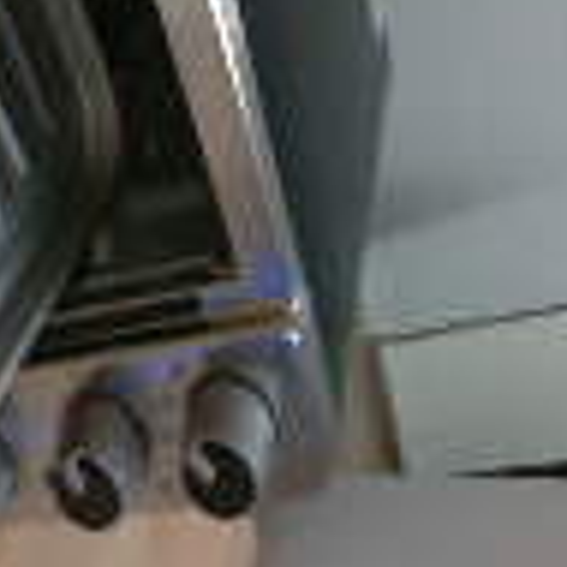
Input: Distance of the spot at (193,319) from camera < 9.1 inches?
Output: no
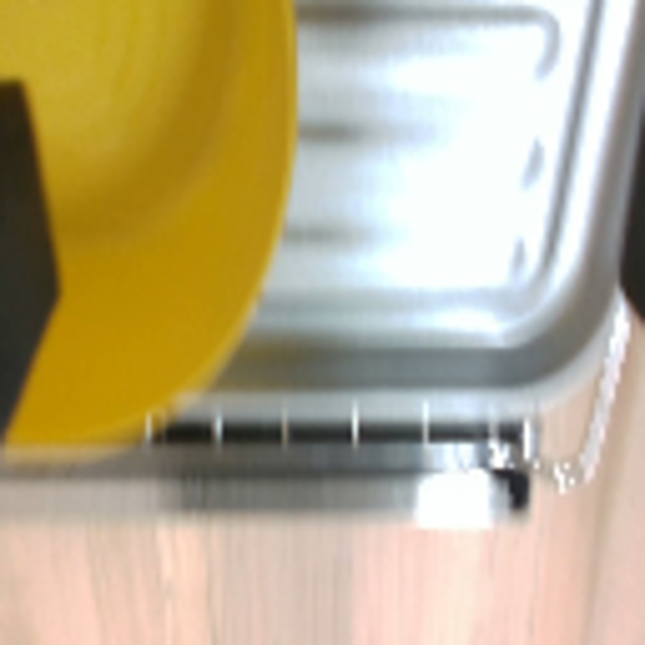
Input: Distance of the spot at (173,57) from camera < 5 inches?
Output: no
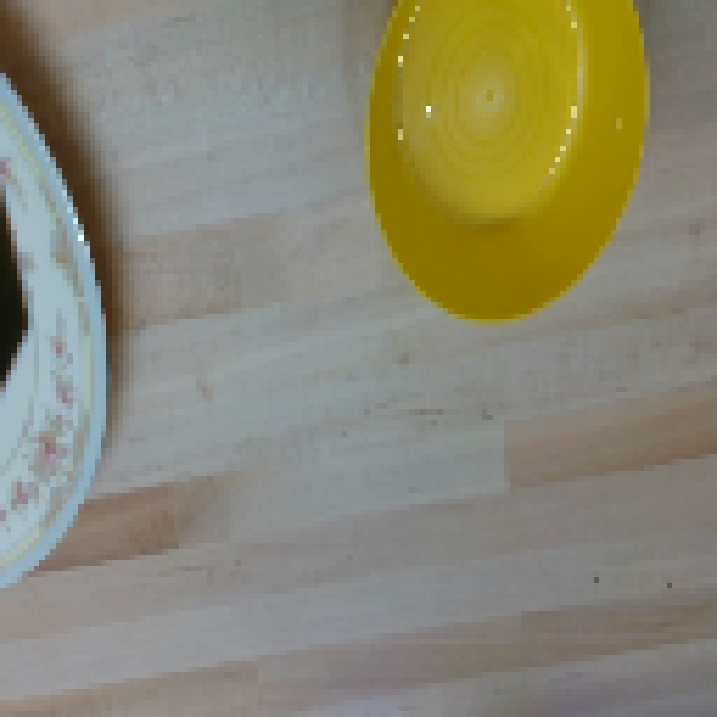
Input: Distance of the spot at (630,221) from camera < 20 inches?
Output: yes
